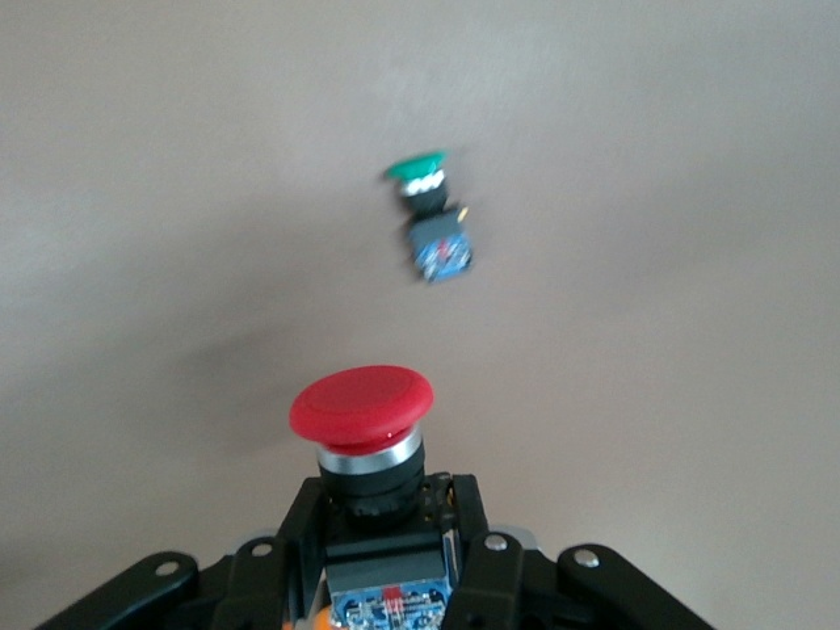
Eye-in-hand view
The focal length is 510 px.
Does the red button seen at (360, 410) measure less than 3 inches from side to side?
Yes

